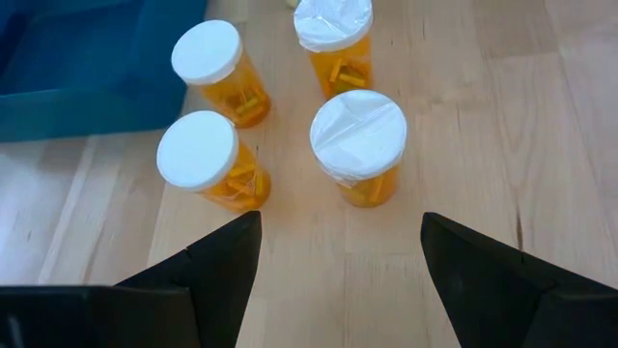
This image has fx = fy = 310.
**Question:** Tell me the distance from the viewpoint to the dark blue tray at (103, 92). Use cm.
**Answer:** 20.5 centimeters

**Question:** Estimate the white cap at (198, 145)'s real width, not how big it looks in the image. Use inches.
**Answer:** 1.8 inches

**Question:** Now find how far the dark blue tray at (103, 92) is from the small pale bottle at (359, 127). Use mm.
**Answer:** 174 millimeters

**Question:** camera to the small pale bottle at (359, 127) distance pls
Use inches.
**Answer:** 5.7 inches

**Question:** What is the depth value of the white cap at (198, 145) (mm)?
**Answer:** 165 millimeters

